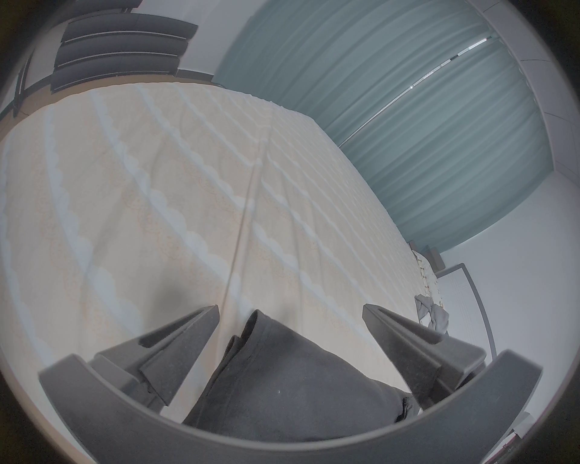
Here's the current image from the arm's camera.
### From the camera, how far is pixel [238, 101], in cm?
The depth is 33.6 cm.

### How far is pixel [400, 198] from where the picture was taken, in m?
1.316 m.

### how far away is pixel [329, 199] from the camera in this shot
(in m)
Roughly 0.377 m.

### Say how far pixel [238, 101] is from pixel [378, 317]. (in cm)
Best guess: 51.1 cm.

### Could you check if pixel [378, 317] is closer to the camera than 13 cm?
Yes

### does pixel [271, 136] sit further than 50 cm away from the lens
No

